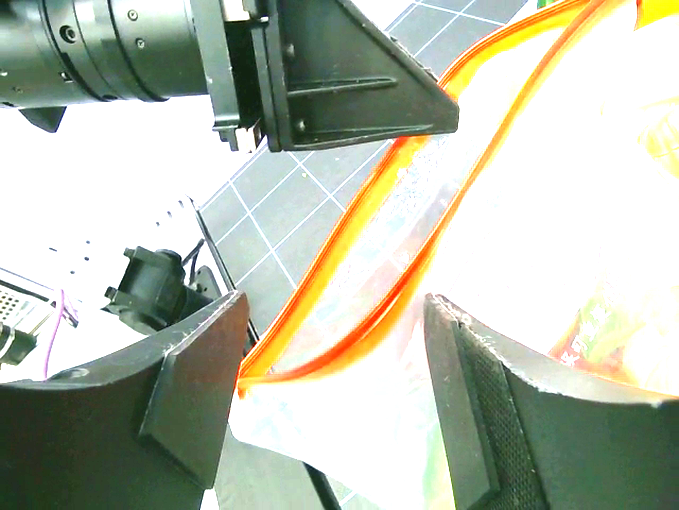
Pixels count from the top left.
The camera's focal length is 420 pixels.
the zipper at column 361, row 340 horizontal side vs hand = right
